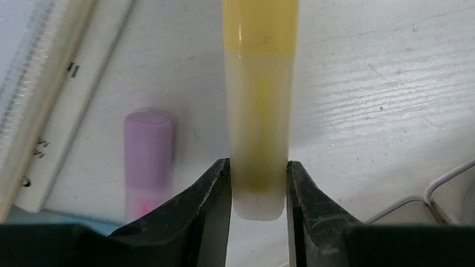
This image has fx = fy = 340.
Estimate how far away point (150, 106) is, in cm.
17.9
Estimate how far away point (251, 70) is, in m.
0.115
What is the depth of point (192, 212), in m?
0.087
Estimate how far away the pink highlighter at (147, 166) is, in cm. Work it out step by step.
Physical size ≈ 2.4 cm
Edges: (125, 166), (173, 166)
Apparent size = 173 − 125 = 48 px
Distance from the camera = focal length × physical size / apparent size = 340 × 2.4 / 48 = 17.0 cm
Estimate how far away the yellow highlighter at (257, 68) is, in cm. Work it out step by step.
Physical size ≈ 2.3 cm
Edges: (225, 68), (293, 68)
Apparent size = 293 − 225 = 68 px
Distance from the camera = focal length × physical size / apparent size = 340 × 2.3 / 68 = 11.5 cm
